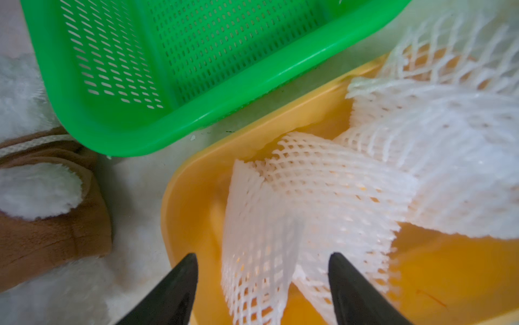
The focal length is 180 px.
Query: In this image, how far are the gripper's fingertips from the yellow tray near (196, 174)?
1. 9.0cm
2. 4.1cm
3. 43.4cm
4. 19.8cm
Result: 1
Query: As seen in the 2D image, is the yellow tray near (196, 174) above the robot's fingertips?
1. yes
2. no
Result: 1
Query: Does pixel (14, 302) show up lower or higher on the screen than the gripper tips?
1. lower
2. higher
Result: 1
